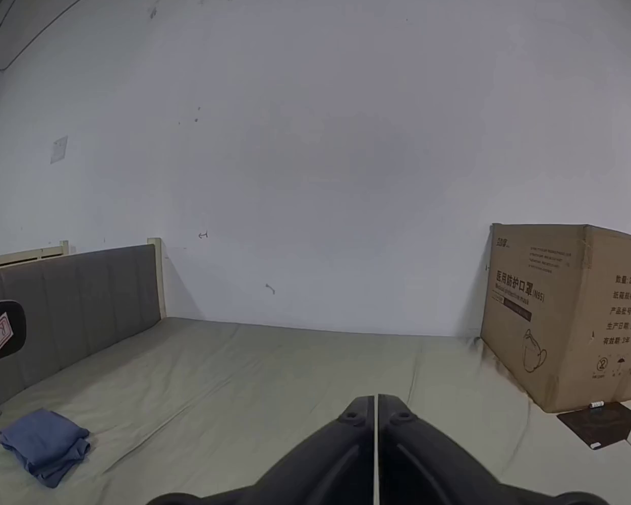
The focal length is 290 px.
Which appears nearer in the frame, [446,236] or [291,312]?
[446,236]

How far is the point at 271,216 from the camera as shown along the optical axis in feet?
3.988

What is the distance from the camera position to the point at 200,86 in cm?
124.4

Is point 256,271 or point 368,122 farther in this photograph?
point 256,271

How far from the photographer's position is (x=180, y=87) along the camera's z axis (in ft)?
4.153

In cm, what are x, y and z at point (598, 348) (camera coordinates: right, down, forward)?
(69.4, 23.0, 44.6)

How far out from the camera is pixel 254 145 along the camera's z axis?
1209 mm

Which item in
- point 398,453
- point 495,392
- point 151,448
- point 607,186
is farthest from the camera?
point 607,186

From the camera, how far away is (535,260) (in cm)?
67.9

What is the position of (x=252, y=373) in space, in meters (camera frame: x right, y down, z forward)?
(-0.198, 0.349, 0.801)

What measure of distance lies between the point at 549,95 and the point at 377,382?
1.437 m

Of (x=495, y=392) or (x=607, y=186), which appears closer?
(x=495, y=392)

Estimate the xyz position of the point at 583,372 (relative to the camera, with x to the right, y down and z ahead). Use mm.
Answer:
(661, 296, 460)

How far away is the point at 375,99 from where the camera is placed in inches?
43.22

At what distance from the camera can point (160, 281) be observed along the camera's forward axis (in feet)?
4.319

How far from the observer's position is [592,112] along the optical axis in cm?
84.8

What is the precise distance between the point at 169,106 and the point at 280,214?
2.842 feet

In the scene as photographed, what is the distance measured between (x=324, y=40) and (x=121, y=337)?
152.4 cm

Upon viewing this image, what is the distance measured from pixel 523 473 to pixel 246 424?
1.920ft

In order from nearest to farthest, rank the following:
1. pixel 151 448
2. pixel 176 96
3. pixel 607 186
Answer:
pixel 151 448 → pixel 607 186 → pixel 176 96

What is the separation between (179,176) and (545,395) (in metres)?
1.636

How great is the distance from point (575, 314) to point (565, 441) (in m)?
0.303

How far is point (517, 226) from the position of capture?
2.674 feet
